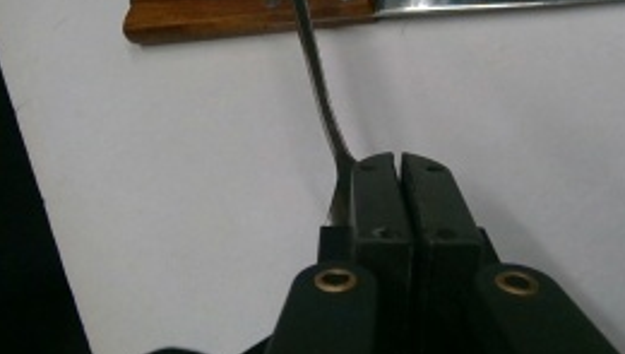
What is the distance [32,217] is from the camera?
260 mm

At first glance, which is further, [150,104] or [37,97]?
[37,97]

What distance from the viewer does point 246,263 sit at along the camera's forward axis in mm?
150

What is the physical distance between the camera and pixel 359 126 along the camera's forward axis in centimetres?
16.0

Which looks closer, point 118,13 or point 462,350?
point 462,350

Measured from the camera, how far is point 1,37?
0.239 m

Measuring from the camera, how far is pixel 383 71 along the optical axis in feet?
0.547

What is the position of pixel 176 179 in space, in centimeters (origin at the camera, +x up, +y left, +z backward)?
(-0.1, 4.3, -17.1)

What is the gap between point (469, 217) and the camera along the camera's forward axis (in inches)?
3.27

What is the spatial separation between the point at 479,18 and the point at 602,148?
59mm

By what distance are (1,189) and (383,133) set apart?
21.6cm

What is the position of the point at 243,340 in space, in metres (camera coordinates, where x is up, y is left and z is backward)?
(-0.042, 0.018, -0.138)

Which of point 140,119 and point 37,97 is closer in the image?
point 140,119

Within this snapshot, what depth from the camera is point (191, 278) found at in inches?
6.02

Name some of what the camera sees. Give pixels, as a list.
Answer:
- metal utensil (299,13)

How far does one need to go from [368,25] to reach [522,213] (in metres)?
0.084

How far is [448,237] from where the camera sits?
7.9cm

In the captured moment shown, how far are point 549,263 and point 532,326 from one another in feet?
0.231
